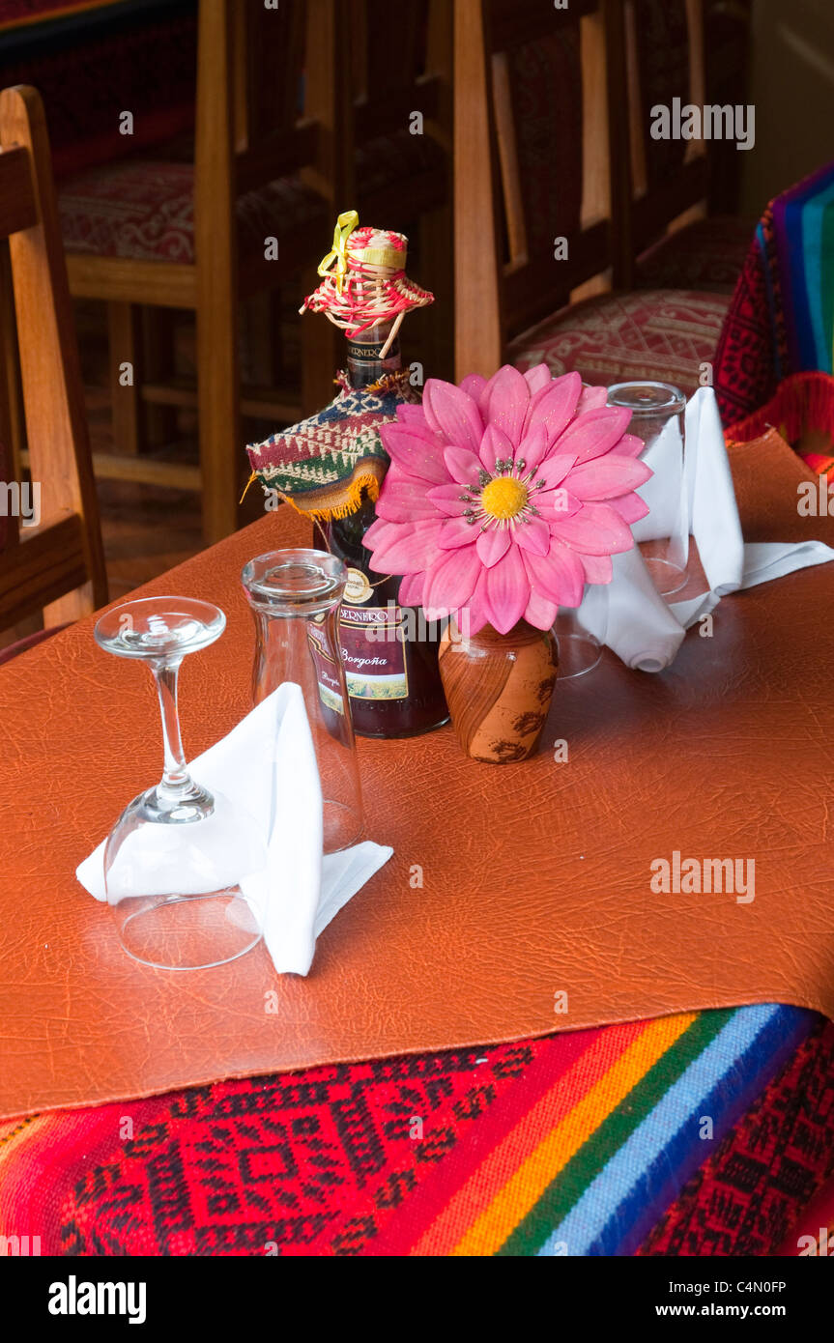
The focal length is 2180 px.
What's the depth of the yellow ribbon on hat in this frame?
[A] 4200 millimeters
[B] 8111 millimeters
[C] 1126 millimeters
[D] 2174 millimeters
[C] 1126 millimeters
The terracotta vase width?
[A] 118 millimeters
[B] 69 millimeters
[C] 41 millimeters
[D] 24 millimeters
[B] 69 millimeters
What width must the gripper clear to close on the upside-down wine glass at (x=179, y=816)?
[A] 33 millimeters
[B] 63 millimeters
[B] 63 millimeters
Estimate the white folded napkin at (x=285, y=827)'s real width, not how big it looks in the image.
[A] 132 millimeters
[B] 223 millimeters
[A] 132 millimeters
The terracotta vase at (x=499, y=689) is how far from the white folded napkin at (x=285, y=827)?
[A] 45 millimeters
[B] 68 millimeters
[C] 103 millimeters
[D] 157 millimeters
[D] 157 millimeters
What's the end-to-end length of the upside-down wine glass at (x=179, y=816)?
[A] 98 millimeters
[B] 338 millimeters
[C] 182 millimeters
[C] 182 millimeters
